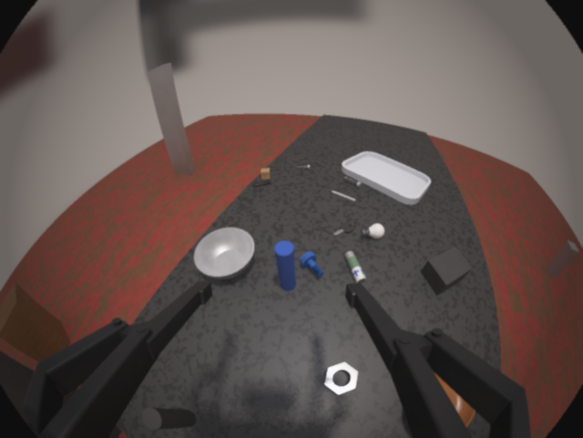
farther from camera (the battery at [355, 266] vs the key at [344, 229]): The key
direct distance the bowl at [224, 253]–the battery at [355, 266]: 203 mm
Euclidean the key at [344, 229]–the bulb at [373, 231]: 51 mm
foreground pick, the bulb at [373, 231] vs the cylinder at [285, 265]: The cylinder
the bowl at [224, 253] depth from viewpoint: 320 mm
the nut at [350, 377] depth (from camera): 170 mm
front-most of the spot at [443, 356], the bolt at [310, 261]: The spot at [443, 356]
